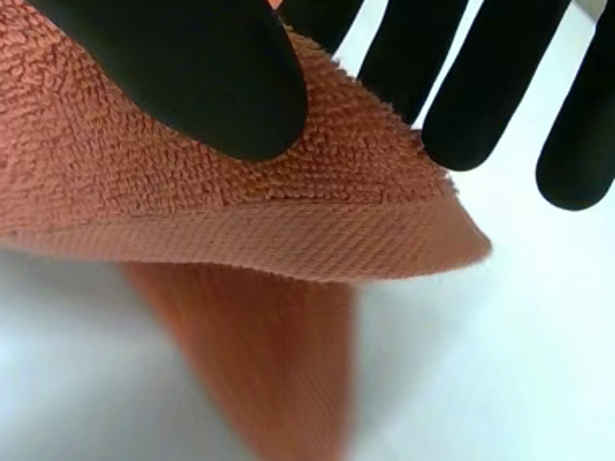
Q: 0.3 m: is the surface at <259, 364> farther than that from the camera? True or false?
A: false
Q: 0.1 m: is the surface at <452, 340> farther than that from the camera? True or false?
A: true
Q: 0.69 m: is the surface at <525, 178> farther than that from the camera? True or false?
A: false
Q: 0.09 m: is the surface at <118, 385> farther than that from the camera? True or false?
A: true
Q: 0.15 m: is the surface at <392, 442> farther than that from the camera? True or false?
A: true
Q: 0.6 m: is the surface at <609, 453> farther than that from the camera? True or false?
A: false
